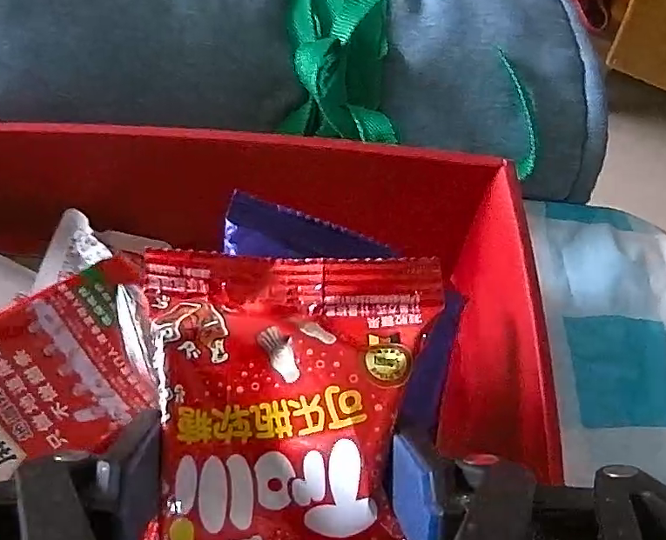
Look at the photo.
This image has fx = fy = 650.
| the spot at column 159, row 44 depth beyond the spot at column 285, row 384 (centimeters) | 13.2 |
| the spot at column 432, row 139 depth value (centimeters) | 29.5 |
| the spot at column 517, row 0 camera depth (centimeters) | 33.2 |
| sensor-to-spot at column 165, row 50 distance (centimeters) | 26.9 |
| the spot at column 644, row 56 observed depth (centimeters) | 66.9 |
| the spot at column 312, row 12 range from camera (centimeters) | 30.1 |
